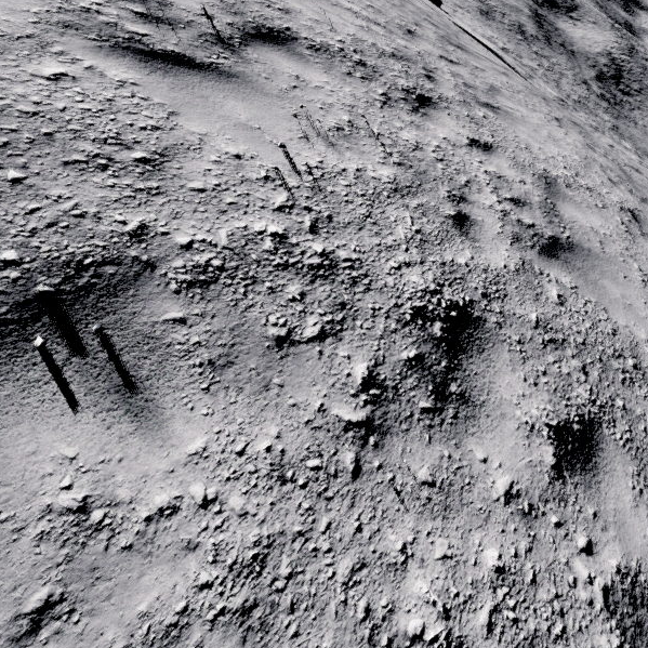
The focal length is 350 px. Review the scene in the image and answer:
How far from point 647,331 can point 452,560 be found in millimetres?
3482

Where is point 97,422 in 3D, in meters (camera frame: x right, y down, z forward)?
(-0.86, 0.37, 1.31)

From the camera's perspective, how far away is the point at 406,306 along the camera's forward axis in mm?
2265

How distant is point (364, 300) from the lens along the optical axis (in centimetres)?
216

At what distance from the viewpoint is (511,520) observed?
67.6 inches

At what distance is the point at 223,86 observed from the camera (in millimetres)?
2977

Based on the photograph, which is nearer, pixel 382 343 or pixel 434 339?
pixel 382 343

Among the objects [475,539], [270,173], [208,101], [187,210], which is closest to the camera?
[475,539]

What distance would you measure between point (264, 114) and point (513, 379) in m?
2.84

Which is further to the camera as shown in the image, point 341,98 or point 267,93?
point 341,98

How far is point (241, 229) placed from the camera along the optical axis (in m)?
2.09

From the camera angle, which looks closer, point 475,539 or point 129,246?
point 475,539

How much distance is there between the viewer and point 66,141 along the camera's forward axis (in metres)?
1.96

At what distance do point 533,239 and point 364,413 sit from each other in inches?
119

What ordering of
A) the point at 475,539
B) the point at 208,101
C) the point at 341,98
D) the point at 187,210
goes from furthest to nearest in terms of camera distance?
the point at 341,98 > the point at 208,101 > the point at 187,210 > the point at 475,539

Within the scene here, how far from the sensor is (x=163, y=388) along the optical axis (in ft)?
4.77

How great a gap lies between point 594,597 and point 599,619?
0.27 feet

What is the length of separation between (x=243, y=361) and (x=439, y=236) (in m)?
2.05

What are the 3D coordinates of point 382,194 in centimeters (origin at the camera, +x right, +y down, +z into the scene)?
(49, -109, 294)

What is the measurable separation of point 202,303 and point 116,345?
43cm

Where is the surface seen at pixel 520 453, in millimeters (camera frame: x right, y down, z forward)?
(1138, 752, 1973)

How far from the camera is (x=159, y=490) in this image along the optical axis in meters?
1.26

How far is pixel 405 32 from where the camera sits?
727cm
